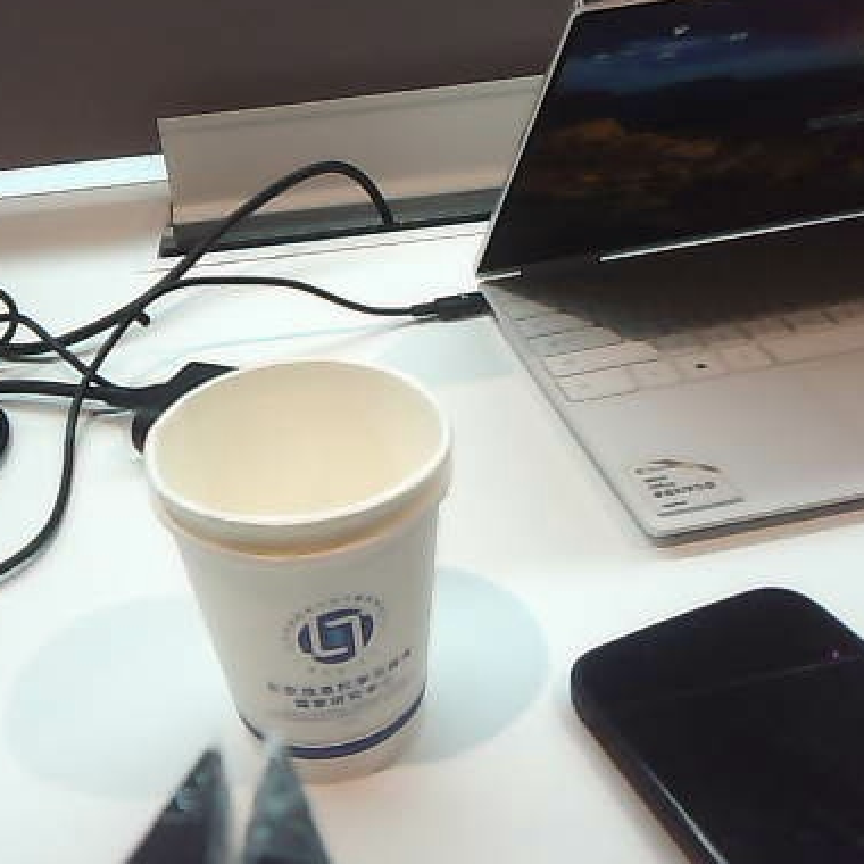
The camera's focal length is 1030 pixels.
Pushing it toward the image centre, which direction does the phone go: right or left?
left
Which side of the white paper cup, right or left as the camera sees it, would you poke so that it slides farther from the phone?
right
